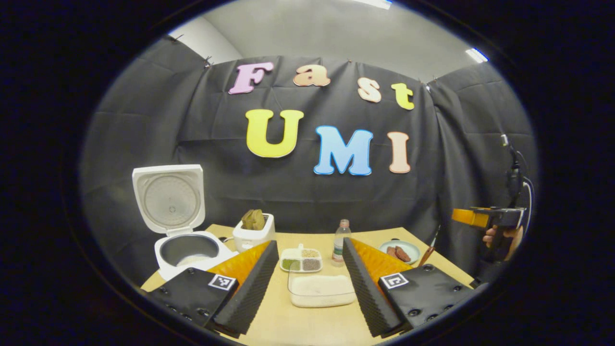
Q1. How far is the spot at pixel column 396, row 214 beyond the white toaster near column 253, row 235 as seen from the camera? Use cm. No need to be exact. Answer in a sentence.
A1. The distance from the camera to the spot at pixel column 396, row 214 minus the distance to the white toaster near column 253, row 235 comes out to 42 centimetres.

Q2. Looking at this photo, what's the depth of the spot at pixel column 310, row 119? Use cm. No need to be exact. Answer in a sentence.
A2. The camera sees the spot at pixel column 310, row 119 at a depth of 88 centimetres.

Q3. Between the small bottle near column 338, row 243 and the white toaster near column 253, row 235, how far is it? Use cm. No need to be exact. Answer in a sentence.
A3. The estimated distance from the small bottle near column 338, row 243 to the white toaster near column 253, row 235 is 32 centimetres.

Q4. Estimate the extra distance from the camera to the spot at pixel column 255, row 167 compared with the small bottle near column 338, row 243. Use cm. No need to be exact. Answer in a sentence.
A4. Behind the small bottle near column 338, row 243, at a greater camera distance, sits the spot at pixel column 255, row 167, by 34 centimetres.

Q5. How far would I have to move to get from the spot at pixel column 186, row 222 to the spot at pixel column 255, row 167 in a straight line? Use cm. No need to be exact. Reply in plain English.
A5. Straight-line distance, the spot at pixel column 186, row 222 to the spot at pixel column 255, row 167: 55 centimetres.

